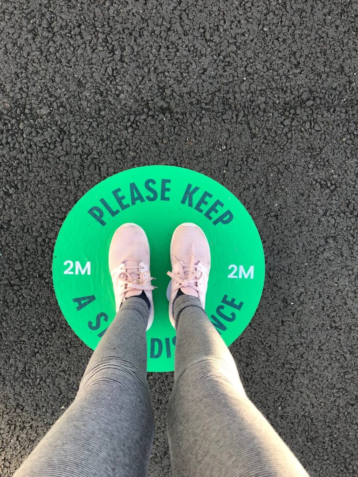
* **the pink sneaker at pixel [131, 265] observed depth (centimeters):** 92.7
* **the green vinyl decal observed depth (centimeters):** 96.6
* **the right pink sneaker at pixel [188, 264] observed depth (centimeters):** 93.6
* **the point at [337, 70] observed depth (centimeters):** 96.3
